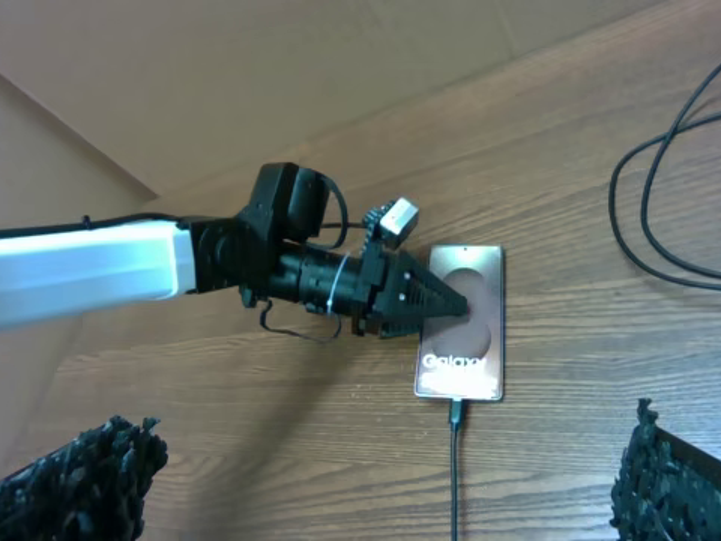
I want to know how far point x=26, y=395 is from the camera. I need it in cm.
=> roughly 91.5 cm
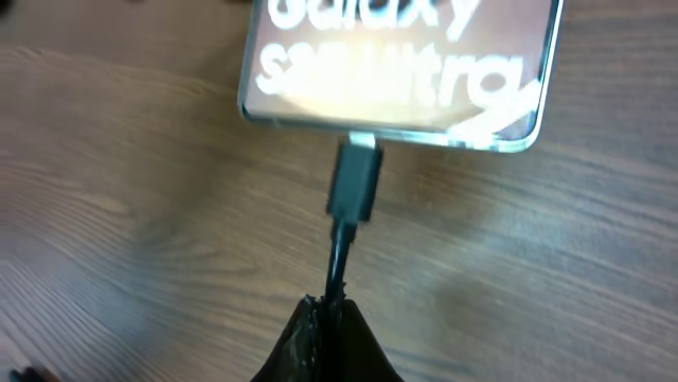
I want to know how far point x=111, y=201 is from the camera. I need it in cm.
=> roughly 39.7 cm
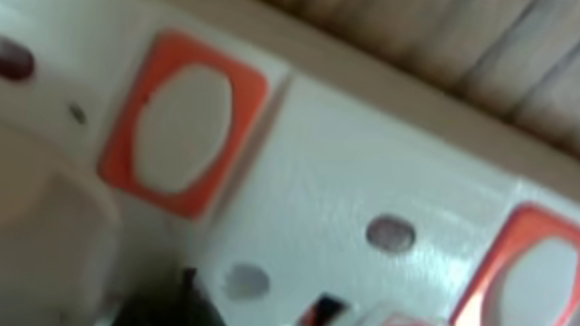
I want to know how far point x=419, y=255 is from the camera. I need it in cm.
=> roughly 9.2 cm
